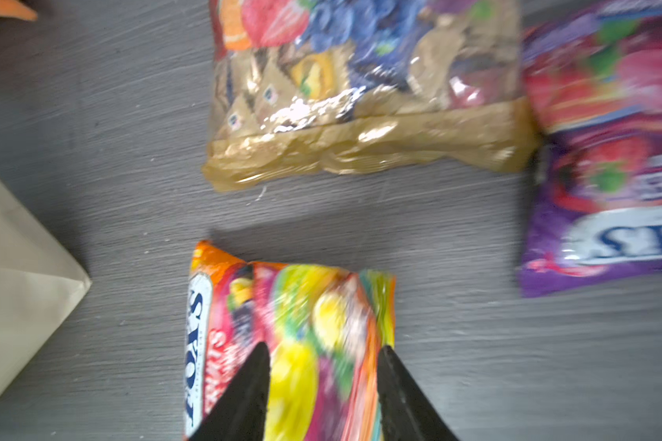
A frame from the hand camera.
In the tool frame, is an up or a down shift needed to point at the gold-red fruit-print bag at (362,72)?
Up.
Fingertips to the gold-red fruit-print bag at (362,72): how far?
12.7 cm.
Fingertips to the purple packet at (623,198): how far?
16.1 cm.
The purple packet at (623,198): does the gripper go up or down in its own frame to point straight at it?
Up.
